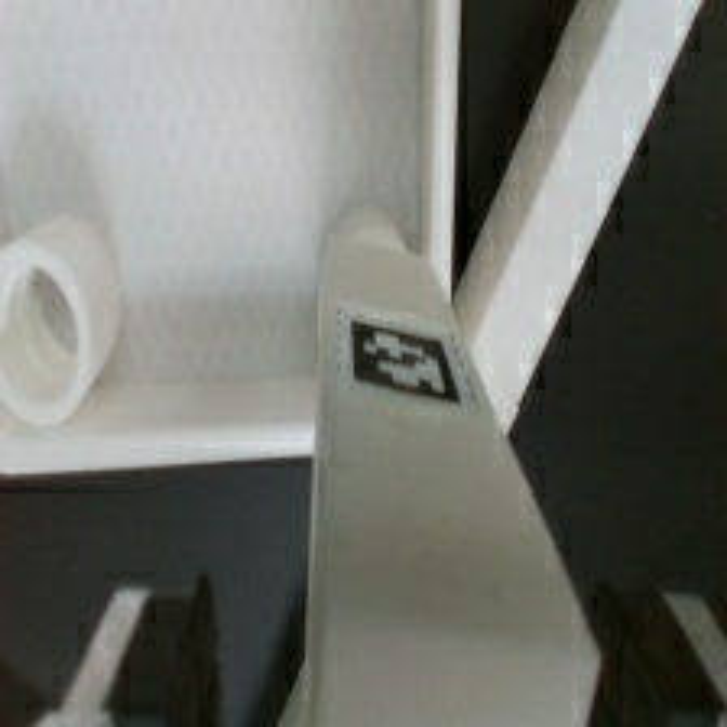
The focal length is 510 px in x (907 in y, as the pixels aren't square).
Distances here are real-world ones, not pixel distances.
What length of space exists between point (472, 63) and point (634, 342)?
8.9 centimetres

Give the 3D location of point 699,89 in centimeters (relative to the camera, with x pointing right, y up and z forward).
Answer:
(11.8, 5.4, 18.4)

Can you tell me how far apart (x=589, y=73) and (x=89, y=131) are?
16.1 centimetres

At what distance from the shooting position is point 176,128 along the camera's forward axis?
0.175 meters

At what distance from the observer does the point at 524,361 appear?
0.167 m

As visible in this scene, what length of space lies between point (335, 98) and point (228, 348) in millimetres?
65

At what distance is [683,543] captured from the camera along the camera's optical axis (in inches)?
8.63

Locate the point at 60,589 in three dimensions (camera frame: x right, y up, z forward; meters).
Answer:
(-0.124, -0.052, 0.206)

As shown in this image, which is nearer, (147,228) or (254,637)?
(147,228)

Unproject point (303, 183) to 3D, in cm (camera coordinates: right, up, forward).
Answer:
(-2.3, 3.5, 18.0)

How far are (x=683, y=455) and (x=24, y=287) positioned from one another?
0.822 feet

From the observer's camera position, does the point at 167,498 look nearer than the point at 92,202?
No

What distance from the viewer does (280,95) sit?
0.174m

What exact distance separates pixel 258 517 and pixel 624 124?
152 mm

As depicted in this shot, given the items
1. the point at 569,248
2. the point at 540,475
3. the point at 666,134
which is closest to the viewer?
the point at 569,248

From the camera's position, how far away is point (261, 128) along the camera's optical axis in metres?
0.176

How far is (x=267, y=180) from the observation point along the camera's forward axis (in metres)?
0.180

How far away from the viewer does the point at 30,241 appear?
0.162m

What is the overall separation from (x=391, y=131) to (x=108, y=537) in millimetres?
141

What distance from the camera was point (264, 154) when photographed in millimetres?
178

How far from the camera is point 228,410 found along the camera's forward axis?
0.591ft

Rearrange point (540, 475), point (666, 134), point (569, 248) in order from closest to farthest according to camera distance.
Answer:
point (569, 248) < point (666, 134) < point (540, 475)

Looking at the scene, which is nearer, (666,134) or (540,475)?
(666,134)
